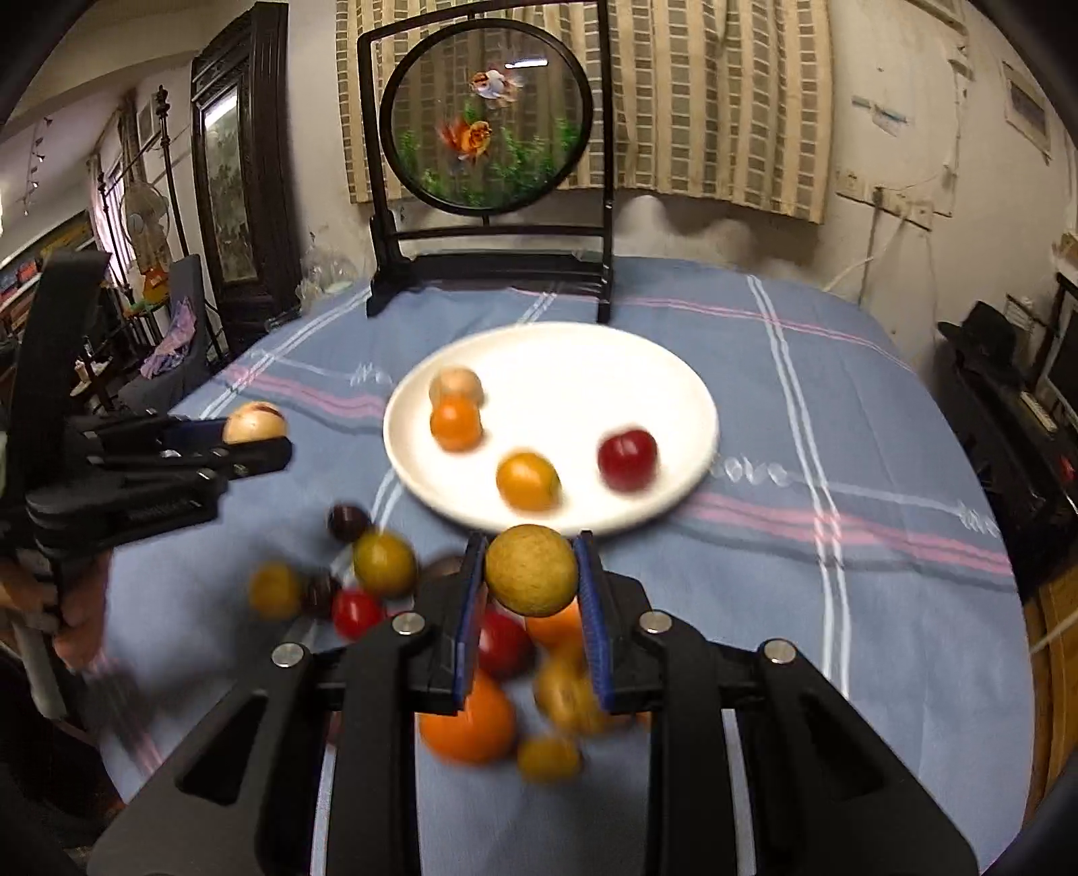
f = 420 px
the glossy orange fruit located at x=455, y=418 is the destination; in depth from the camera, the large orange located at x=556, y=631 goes farther
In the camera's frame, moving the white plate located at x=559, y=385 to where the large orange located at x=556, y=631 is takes 0.5 inches to the left, 5.5 inches down and 7.7 inches back.
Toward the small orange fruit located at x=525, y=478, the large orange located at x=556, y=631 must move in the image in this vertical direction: up.
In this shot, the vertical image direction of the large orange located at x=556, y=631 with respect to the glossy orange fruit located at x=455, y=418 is down.
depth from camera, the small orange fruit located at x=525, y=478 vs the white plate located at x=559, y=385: closer
